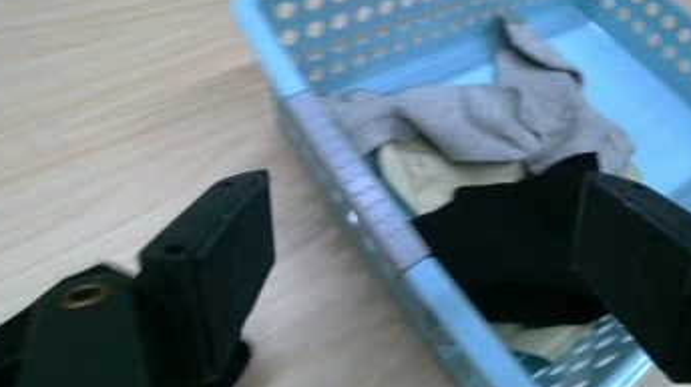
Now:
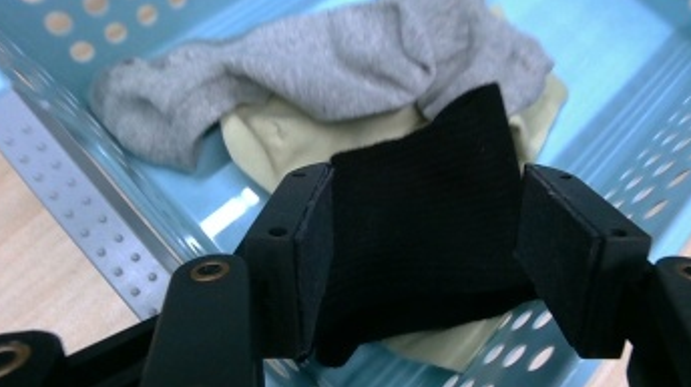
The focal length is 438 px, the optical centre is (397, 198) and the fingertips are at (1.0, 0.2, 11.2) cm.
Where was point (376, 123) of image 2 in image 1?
[492, 170]
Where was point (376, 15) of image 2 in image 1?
[498, 94]
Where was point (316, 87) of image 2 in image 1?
[456, 134]
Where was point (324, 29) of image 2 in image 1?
[457, 97]
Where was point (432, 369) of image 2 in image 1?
[531, 357]
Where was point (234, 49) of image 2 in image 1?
[395, 99]
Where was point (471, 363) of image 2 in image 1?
[561, 357]
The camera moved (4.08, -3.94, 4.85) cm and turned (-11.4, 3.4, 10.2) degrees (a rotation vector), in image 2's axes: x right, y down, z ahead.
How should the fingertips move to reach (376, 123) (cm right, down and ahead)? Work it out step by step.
In image 1: (492, 170)
Lens distortion: small
With the camera's turn undone = (492, 170) rotated by (11.4, -3.4, -10.2) degrees = (454, 67)
Parallax in x = 454 - 376 = 78 px
Pixels from centre = 454 - 397 = 57 px
Depth = (focal length × move right - pixels from centre × move ahead) / parallax = (438 × 4.08 - 57 × 4.85) / 78 = (1787.04 - 276.45) / 78 = 1510.59 / 78 = 19.4 cm
Right of the camera = (x - centre x) × depth / focal length = (376 - 397) × 19.4 / 438 = -0.9 cm
Down from the camera = (y - centre y) × depth / focal length = (123 - 198) × 19.4 / 438 = -3.3 cm
Offset = (right, down, depth) - fingertips = (-0.9, -3.3, 19.4) - (1.0, 0.2, 11.2) = (-1.9, -3.5, 8.2) cm
Would closing now pinch that exact spot? no
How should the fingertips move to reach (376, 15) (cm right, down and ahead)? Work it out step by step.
In image 1: (498, 94)
Lens distortion: small
With the camera's turn undone = (498, 94) rotated by (11.4, -3.4, -10.2) degrees = (448, -17)
Parallax in x = 448 - 376 = 72 px
Pixels from centre = 448 - 397 = 51 px
Depth = (focal length × move right - pixels from centre × move ahead) / parallax = (438 × 4.08 - 51 × 4.85) / 72 = (1787.04 - 247.35) / 72 = 1539.69 / 72 = 21.4 cm
Right of the camera ≈ -1.0 cm
Down from the camera ≈ -9.1 cm
Offset = (right, down, depth) - fingertips = (-1.0, -9.1, 21.4) - (1.0, 0.2, 11.2) = (-2.0, -9.3, 10.2) cm
Would closing now pinch that exact spot? no
